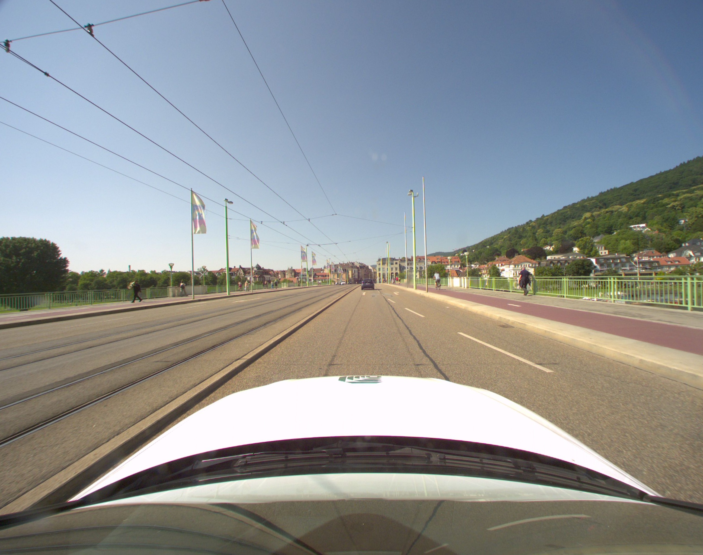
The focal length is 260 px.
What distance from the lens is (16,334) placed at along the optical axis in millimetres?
9373

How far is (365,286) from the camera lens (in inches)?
1331

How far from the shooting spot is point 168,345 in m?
6.11

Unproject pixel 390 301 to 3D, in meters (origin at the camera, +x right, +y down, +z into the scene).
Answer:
(2.22, 1.62, 16.98)

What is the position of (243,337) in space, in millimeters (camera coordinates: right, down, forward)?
(-2875, 1554, 6683)

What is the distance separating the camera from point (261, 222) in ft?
56.1

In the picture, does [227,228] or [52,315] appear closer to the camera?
[52,315]

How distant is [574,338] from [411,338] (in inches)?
134

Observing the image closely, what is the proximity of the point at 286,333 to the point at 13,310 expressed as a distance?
64.7 ft

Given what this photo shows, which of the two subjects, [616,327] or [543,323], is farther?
[543,323]

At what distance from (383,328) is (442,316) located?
3.26m

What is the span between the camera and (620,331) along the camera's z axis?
19.1 feet

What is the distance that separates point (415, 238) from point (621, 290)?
63.9 feet

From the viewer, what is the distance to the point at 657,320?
22.1ft

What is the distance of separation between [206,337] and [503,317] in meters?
8.91

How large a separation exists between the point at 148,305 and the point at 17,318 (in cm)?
655

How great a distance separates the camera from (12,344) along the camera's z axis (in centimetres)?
739

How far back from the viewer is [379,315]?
424 inches

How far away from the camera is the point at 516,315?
28.3 ft

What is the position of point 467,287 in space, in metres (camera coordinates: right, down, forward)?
(10.77, 1.07, 25.51)

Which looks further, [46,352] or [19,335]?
[19,335]

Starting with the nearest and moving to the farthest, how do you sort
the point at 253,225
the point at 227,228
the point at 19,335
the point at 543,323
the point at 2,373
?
the point at 2,373, the point at 543,323, the point at 19,335, the point at 227,228, the point at 253,225

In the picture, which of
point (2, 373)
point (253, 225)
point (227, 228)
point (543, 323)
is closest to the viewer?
point (2, 373)
